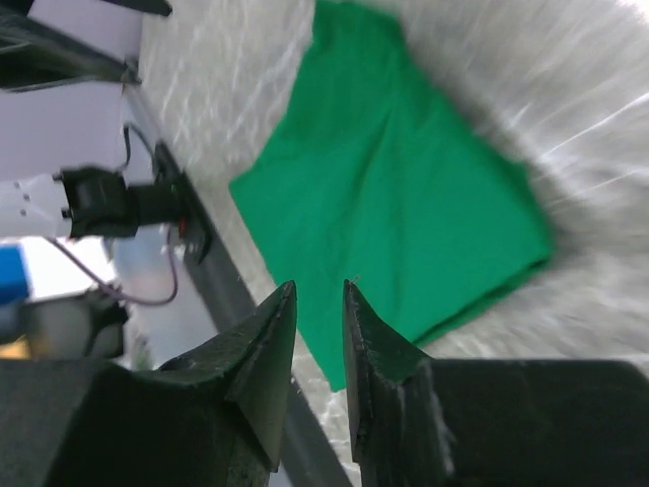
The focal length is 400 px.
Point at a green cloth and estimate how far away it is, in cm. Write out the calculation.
Position in the image: (372, 188)
Opposite edges: (306, 52), (452, 327)
Apparent size = √((452 - 306)² + (327 - 52)²) = 311 px
Actual size ≈ 21.5 cm
Distance = focal length · actual size / apparent size = 400 · 21.5 / 311 = 27.7 cm
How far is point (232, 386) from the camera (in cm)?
6.8
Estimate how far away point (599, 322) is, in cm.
19.2
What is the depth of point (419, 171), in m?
0.23
